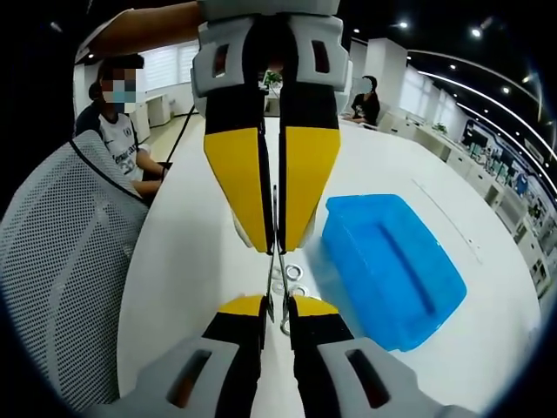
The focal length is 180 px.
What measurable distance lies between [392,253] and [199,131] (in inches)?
22.77

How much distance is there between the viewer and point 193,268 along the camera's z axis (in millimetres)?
168

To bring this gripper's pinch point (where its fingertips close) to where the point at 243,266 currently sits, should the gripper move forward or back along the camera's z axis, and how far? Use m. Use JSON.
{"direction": "forward", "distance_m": 0.053}

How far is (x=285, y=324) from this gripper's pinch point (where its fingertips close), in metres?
0.04

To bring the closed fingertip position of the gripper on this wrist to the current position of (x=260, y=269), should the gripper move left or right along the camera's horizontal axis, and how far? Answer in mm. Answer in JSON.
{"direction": "left", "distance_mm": 24}

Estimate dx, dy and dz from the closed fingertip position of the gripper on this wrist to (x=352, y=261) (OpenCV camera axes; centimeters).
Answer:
(6.1, -1.8, 2.8)

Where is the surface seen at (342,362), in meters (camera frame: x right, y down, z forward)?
(0.021, 0.050, 0.044)

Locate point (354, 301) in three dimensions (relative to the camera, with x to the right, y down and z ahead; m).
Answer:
(0.070, 0.084, 0.151)

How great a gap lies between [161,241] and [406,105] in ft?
17.58

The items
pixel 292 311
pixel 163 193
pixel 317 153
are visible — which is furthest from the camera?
pixel 163 193

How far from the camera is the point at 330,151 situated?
0.06 metres

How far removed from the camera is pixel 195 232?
203 millimetres

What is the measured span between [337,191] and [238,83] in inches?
10.49

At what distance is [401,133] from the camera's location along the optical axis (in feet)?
8.22

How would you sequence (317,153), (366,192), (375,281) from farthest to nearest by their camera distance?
(366,192)
(375,281)
(317,153)

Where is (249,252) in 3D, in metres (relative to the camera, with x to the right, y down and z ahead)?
(-0.034, 0.042, 0.193)

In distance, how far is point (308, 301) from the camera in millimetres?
94

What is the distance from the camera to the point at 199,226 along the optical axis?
21.1 centimetres

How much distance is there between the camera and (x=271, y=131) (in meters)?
0.51

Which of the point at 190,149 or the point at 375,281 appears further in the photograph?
the point at 190,149

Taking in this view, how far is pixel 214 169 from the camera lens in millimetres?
61

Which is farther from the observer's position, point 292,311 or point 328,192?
point 328,192

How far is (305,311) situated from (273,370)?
0.08 m

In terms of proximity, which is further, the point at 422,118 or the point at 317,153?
the point at 422,118

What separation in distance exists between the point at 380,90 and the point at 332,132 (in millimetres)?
4484

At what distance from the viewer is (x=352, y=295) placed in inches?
6.04

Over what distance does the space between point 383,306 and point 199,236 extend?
199 mm
